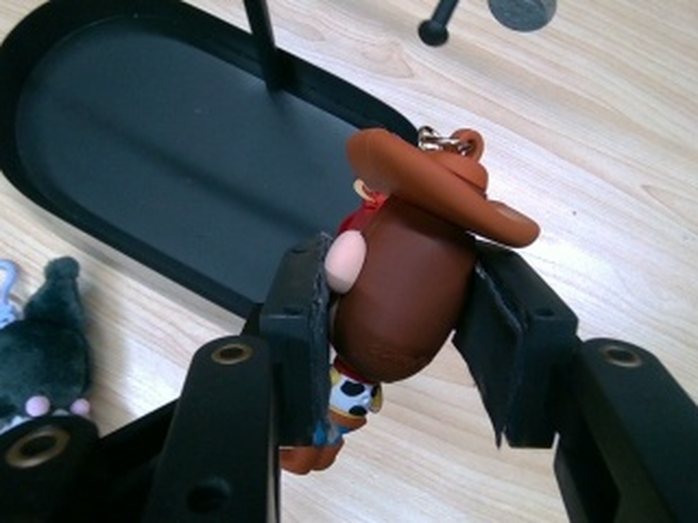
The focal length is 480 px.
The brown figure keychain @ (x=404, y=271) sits 8.9 centimetres from the camera.
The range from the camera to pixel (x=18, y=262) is 30.3 centimetres.
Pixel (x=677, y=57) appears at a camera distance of 32.8 centimetres.
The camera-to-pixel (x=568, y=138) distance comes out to 31.8 centimetres.
